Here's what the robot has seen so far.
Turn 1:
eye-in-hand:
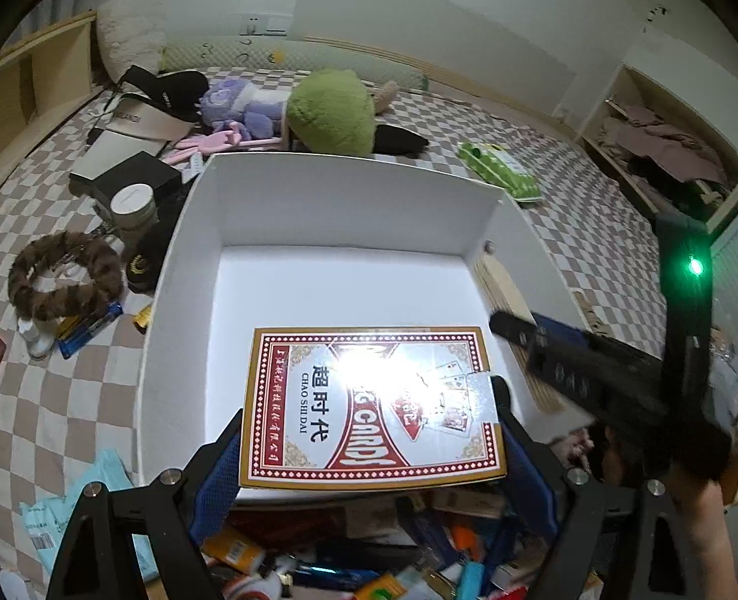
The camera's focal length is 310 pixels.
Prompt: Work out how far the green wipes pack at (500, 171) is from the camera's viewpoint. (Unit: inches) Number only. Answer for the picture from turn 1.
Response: 21.0

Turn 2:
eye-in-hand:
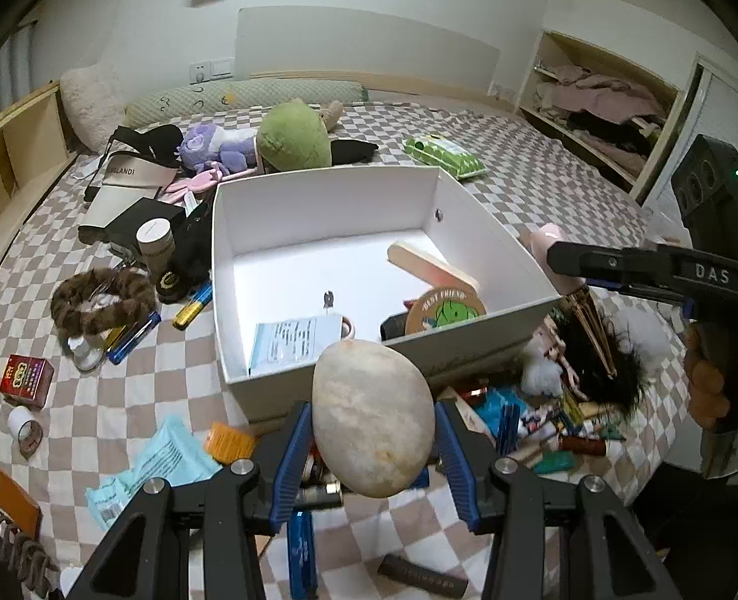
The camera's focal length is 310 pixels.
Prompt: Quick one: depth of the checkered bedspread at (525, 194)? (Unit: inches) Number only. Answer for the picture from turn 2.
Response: 27.4

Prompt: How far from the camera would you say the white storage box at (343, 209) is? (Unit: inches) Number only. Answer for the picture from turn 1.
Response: 12.1

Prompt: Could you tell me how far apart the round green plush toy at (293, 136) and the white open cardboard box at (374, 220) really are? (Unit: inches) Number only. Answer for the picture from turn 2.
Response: 7.7

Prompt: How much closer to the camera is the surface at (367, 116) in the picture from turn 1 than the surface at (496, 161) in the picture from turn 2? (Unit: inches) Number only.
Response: 16.7

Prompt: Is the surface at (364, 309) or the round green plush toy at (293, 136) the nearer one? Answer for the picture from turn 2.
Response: surface at (364, 309)

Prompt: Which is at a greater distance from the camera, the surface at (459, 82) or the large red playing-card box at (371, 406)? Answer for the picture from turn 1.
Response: surface at (459, 82)

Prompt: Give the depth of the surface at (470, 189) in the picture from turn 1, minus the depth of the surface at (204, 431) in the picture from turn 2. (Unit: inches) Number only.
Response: 2.5

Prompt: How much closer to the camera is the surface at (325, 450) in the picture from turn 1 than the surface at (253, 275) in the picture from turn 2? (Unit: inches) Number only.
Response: 11.6

